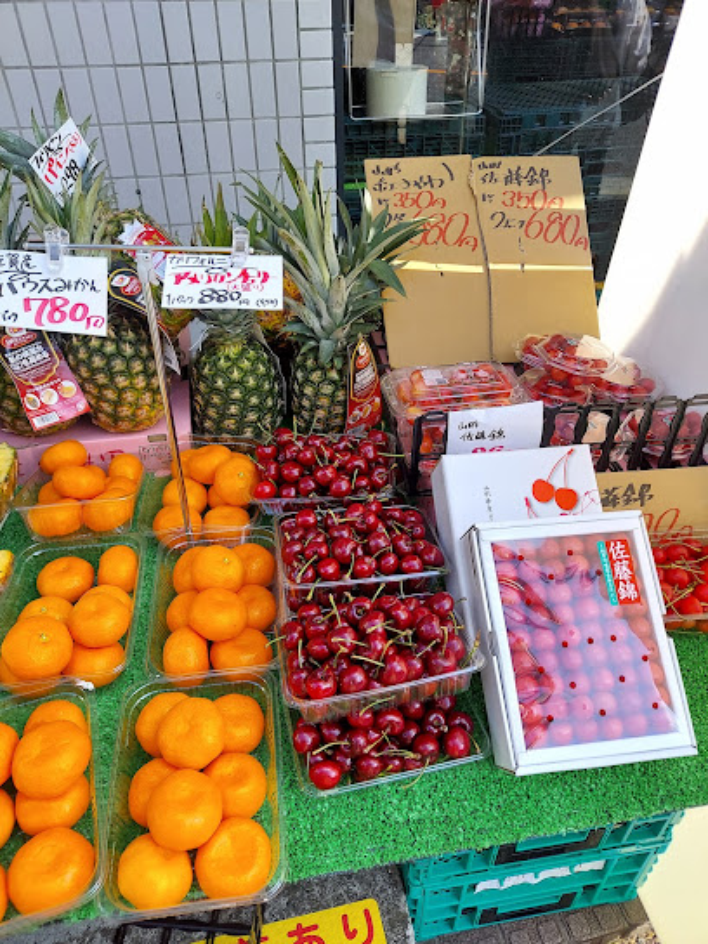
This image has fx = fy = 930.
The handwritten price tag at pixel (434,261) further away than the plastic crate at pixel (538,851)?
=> yep
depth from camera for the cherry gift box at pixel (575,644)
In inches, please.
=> 38.1 inches
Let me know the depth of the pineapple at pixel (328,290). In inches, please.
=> 47.0 inches
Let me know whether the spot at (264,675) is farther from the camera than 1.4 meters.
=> nope
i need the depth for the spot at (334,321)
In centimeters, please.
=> 121.3 centimeters
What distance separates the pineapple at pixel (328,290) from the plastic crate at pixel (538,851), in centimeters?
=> 71.9 centimeters
